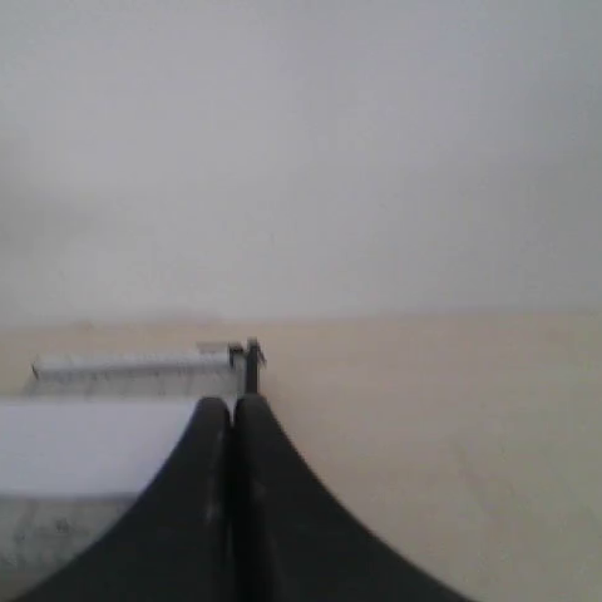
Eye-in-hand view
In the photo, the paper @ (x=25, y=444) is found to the left of the gripper.
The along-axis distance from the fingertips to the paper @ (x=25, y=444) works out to 10.1 in.
